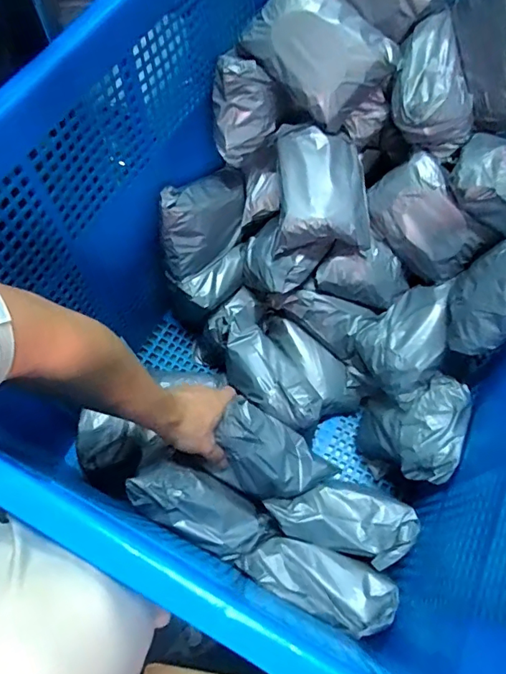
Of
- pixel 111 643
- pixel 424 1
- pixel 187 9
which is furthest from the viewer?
pixel 424 1

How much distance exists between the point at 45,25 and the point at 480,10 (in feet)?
1.589

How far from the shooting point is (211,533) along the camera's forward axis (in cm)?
58.3

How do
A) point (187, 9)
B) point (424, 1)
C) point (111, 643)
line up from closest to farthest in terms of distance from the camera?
point (111, 643), point (187, 9), point (424, 1)

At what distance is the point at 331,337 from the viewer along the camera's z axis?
737 mm

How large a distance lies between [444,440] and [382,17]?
21.95 inches

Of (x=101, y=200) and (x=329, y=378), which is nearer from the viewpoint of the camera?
(x=101, y=200)

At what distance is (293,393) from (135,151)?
14.65 inches

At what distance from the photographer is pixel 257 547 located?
0.609 metres

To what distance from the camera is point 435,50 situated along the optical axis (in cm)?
58.7

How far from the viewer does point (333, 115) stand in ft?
2.103

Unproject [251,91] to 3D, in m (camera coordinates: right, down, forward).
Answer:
(-0.002, -0.326, 0.636)

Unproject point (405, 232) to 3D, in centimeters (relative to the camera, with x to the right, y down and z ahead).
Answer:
(21.2, -14.5, 66.3)

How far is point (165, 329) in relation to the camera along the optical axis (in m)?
0.853

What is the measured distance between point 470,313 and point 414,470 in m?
0.218

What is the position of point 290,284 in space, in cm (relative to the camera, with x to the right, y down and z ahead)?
(5.4, -7.6, 68.8)

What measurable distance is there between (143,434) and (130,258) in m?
0.249

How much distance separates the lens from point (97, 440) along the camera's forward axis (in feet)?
2.120

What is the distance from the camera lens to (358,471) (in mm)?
754

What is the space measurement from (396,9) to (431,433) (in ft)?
1.800

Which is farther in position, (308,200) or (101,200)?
(308,200)

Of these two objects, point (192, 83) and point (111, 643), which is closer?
point (111, 643)

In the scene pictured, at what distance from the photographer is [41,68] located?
406 millimetres
